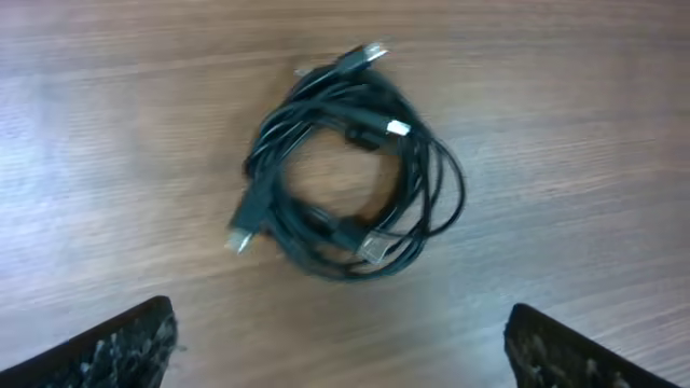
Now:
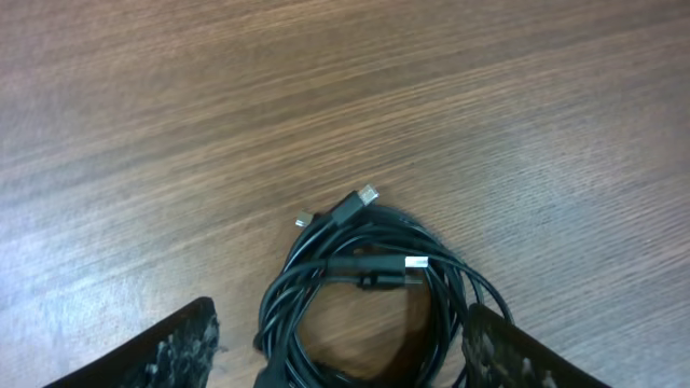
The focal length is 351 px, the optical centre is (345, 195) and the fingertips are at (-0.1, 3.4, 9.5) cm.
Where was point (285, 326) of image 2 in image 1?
[276, 154]
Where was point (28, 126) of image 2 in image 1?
out of view
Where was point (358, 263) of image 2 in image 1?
[350, 113]
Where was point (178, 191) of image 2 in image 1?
[185, 8]
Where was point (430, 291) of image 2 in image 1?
[400, 159]
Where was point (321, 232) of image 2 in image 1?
[322, 79]
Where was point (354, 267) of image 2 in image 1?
[345, 116]
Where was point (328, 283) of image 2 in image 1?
[319, 127]
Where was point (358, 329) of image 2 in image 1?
[334, 181]
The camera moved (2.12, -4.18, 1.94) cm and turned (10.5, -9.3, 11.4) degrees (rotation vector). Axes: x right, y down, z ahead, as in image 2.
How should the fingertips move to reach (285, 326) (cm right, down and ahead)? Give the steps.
In image 1: (276, 154)
Lens distortion: small
Without the rotation = (276, 154) rotated by (-10.5, 9.3, -11.4) degrees = (333, 227)
Disparity in y = 227 − 326 = -99 px
Pixels from centre = 227 − 195 = 32 px
Depth = (focal length × move down − pixels from centre × move ahead) ÷ disparity = (351 × (-4.18) − 32 × 1.94) ÷ (-99) = (-1467.18 − 62.08) ÷ (-99) = -1529.26 ÷ (-99) = 15.4 cm
Right of the camera = (x − centre x) × depth ÷ focal length = (285 − 345) × 15.4 ÷ 351 = -2.6 cm
Down from the camera = (y − centre y) × depth ÷ focal length = (326 − 195) × 15.4 ÷ 351 = 5.7 cm
From the fingertips = (right, down, depth) − fingertips = (-2.6, 5.7, 15.4) − (-0.1, 3.4, 9.5) = (-2.5, 2.3, 5.9) cm
Is that point where the fingertips would close? no
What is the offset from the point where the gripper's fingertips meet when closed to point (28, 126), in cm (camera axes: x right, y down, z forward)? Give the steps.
In image 1: out of view, so can't triangulate
Estimated depth ≈ 17.0 cm
Right of the camera ≈ -15.6 cm
Down from the camera ≈ -3.4 cm
From the fingertips = (right, down, depth) − fingertips = (-15.6, -3.4, 17.0) − (-0.1, 3.4, 9.5) = (-15.5, -6.8, 7.5) cm
Is that point where the fingertips would close? no
